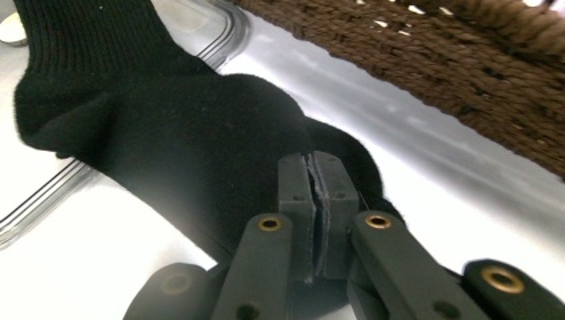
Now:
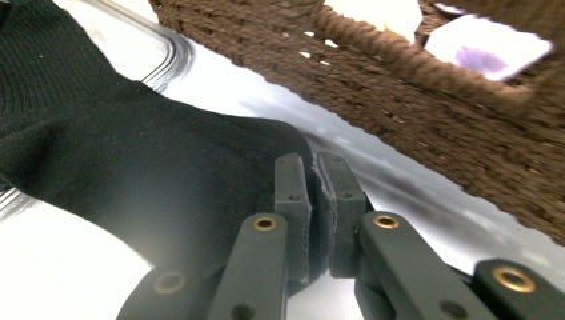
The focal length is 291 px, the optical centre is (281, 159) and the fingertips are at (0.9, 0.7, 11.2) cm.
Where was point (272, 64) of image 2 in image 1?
[340, 36]
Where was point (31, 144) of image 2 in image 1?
[96, 122]
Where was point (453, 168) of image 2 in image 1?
[556, 155]
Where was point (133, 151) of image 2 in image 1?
[196, 124]
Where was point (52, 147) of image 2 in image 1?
[116, 123]
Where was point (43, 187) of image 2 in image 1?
[109, 163]
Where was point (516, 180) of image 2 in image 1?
out of view
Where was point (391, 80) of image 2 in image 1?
[490, 50]
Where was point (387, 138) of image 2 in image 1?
[469, 119]
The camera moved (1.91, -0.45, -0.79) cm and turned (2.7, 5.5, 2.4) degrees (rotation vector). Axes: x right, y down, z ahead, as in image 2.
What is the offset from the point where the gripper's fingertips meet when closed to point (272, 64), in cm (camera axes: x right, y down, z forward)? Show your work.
In image 1: (340, 36)
Lens distortion: small
Without the rotation = (340, 36) rotated by (-2.7, -5.5, -2.4) degrees = (306, 52)
Parallax in x = 306 - 272 = 34 px
Pixels from centre = 306 - 281 = 25 px
Depth = (focal length * move right - pixels from centre * move ahead) / parallax = (291 * 1.91 - 25 * (-0.79)) / 34 = (555.81 - (-19.75)) / 34 = 575.56 / 34 = 16.9 cm
Right of the camera = (x - centre x) * depth / focal length = (272 - 281) * 16.9 / 291 = -0.5 cm
Down from the camera = (y - centre y) * depth / focal length = (64 - 159) * 16.9 / 291 = -5.5 cm
From the fingertips = (right, down, depth) - fingertips = (-0.5, -5.5, 16.9) - (0.9, 0.7, 11.2) = (-1.4, -6.2, 5.7) cm
Is that point where the fingertips would close? no
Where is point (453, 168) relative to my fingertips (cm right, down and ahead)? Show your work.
In image 1: (556, 155)
Lens distortion: small
Without the rotation = (556, 155) rotated by (-2.7, -5.5, -2.4) degrees = (507, 158)
Parallax in x = 507 - 453 = 54 px
Pixels from centre = 507 - 281 = 226 px
Depth = (focal length * move right - pixels from centre * move ahead) / parallax = (291 * 1.91 - 226 * (-0.79)) / 54 = (555.81 - (-178.54)) / 54 = 734.35 / 54 = 13.6 cm
Right of the camera = (x - centre x) * depth / focal length = (453 - 281) * 13.6 / 291 = 8.0 cm
Down from the camera = (y - centre y) * depth / focal length = (168 - 159) * 13.6 / 291 = 0.4 cm
From the fingertips = (right, down, depth) - fingertips = (8.0, 0.4, 13.6) - (0.9, 0.7, 11.2) = (7.1, -0.3, 2.4) cm
Is that point where the fingertips would close? no
